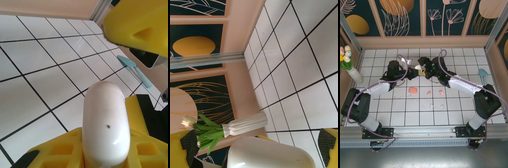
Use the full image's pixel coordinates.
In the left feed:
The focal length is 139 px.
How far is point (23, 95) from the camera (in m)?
0.273
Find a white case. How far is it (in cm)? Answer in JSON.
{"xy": [103, 119], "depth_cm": 5.6}
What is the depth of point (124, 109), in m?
0.064
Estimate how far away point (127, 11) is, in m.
0.050
